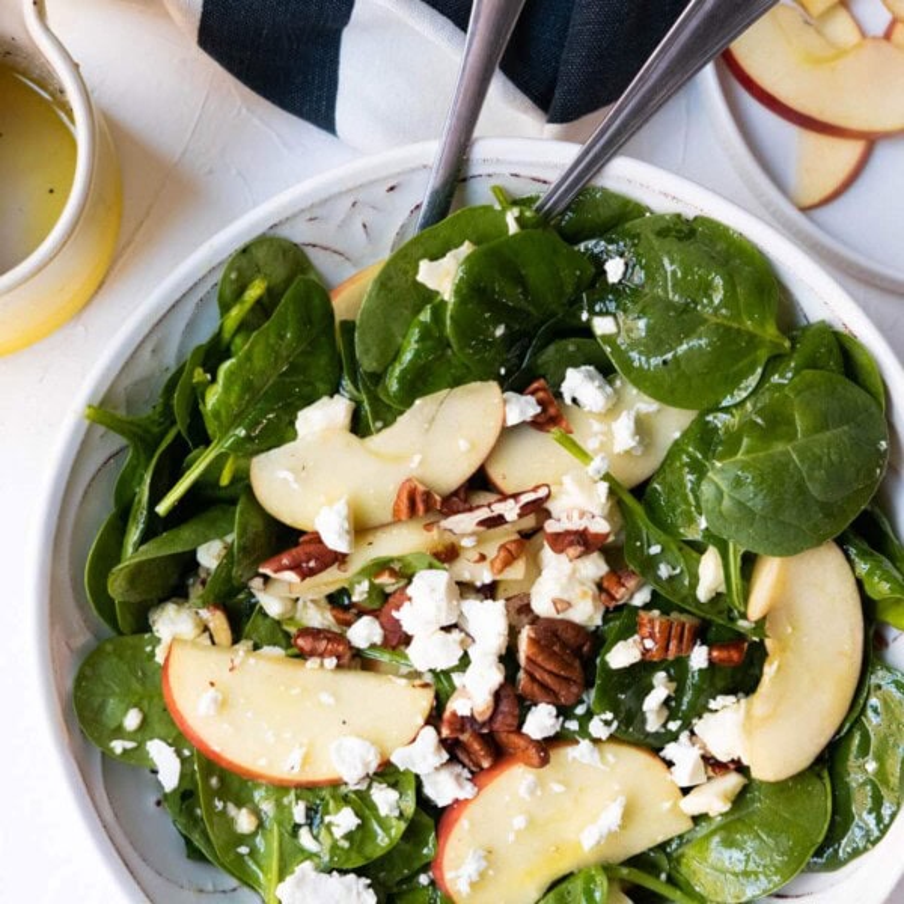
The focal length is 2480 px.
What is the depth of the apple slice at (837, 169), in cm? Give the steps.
Endpoints: (795, 146), (873, 146)
Actual span ≈ 2.4 cm
Span in pixels = 873 - 795 = 78 px
Depth = focal length × actual span / span in pixels = 2480 × 2.4 / 78 = 76.3 cm
